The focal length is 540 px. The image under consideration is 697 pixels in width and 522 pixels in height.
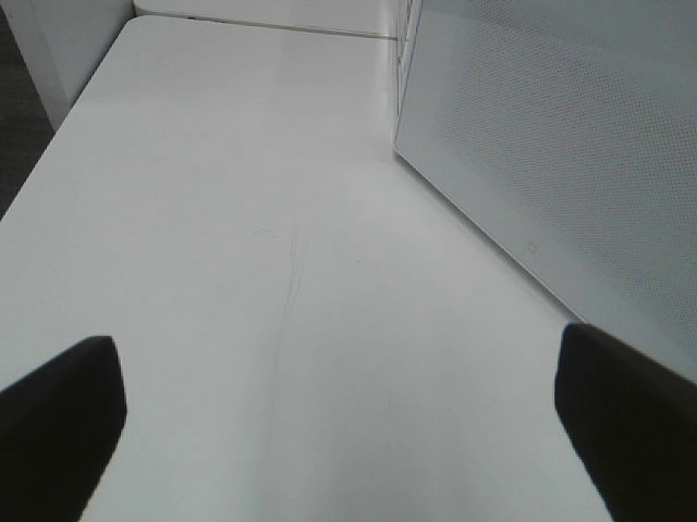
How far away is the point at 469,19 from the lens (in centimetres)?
39.7

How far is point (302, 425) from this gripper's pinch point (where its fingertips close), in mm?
259

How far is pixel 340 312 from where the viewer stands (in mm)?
421

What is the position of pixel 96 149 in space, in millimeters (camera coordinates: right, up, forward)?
(-243, 86, 527)

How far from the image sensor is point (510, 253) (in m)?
0.46

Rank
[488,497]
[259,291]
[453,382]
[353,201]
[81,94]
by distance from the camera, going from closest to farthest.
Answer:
[488,497] < [453,382] < [259,291] < [353,201] < [81,94]

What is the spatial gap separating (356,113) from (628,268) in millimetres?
331

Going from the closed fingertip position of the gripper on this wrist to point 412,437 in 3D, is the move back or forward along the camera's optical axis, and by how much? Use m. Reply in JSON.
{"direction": "forward", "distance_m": 0.239}

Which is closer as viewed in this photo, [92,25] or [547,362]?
[547,362]

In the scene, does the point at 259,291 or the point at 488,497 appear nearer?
the point at 488,497

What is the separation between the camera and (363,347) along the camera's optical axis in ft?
1.32

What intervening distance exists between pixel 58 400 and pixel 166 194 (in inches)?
16.55

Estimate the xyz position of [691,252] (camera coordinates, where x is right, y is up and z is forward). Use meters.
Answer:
(0.204, -0.009, 0.321)

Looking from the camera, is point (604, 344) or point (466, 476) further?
point (466, 476)

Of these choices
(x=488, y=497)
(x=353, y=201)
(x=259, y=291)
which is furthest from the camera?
(x=353, y=201)

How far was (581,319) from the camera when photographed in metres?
0.42

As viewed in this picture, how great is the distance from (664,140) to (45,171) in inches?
19.65

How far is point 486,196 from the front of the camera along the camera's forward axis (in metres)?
0.46

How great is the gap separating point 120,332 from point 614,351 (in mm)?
369

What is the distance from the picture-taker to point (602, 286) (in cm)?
38.9

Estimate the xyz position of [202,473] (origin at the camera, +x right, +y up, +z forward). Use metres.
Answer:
(-0.090, -0.147, 0.337)

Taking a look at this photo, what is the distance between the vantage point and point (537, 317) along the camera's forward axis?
0.43m

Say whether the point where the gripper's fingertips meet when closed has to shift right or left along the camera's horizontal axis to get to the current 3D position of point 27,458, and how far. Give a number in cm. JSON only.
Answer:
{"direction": "left", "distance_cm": 5.1}

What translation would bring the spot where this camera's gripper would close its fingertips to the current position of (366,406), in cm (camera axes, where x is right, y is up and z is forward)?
(1.4, -8.5, 25.1)

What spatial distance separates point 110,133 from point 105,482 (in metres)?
0.34

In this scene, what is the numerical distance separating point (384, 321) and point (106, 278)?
223 mm

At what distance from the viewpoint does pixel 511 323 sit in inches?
16.73
